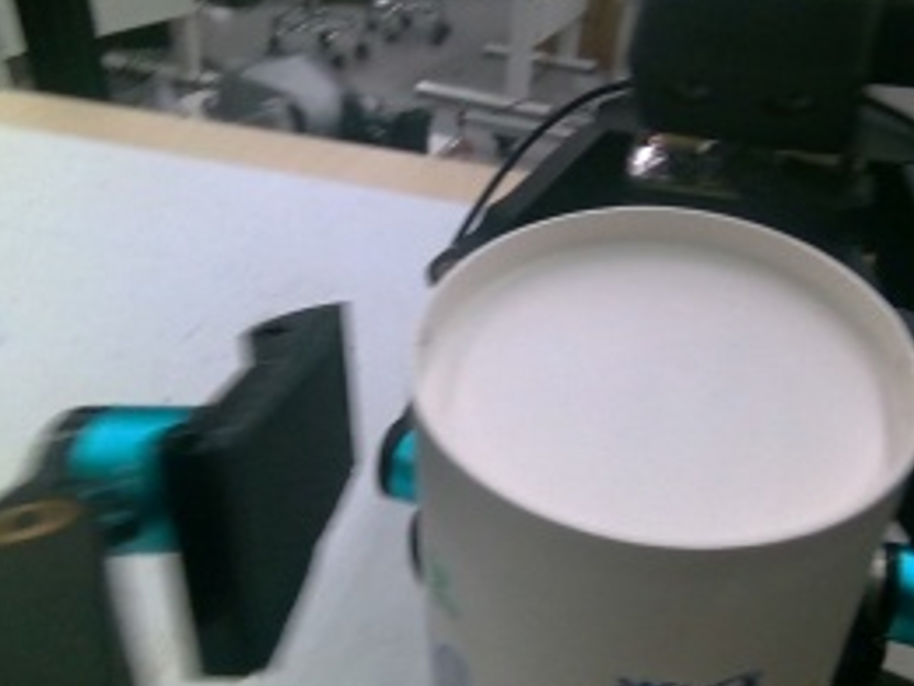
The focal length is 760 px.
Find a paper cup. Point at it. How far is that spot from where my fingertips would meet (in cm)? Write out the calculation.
Where the fingertips would meet: pixel (604, 395), depth ≈ 11.4 cm
Paper cup: pixel (677, 379), depth ≈ 7.0 cm
Forward = object depth − fingertip depth = 7.0 − 11.4 = -4.4 cm
Right of the fingertips ≈ 0.3 cm
Down from the fingertips ≈ -0.4 cm
Straight-line distance = √(forward² + right² + down²) = √((-4.4)² + 0.3² + (-0.4)²) = 4.4 cm
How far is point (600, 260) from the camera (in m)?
0.083
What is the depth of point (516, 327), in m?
0.075
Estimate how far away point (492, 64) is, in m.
3.154
